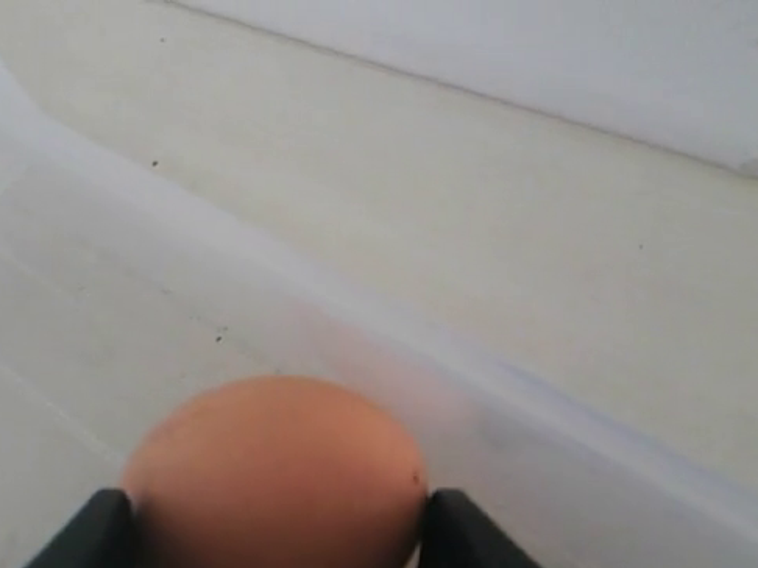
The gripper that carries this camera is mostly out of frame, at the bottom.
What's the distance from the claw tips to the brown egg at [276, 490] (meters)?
Roughly 0.011 meters.
